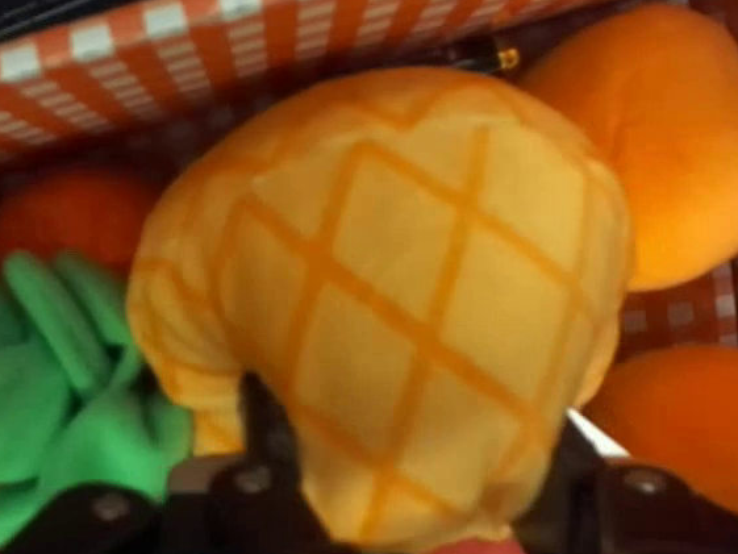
Estimate how far from the lens the pineapple plush @ column 400, row 283 is. In centimetres, please. Leave out the unit.
=> 14.9
So how far away from us is the red-checked box @ column 100, row 42 in this picture (centimetres)? Leave out the unit.
=> 12.9
Of the spot at column 707, row 305 and the spot at column 584, row 79, which has the smaller depth?
=> spot at column 584, row 79
I'm trying to figure out how much farther back the spot at column 186, row 95 is than the spot at column 641, row 508. Any idea (centimetres)? Leave out the unit.
=> 5.3
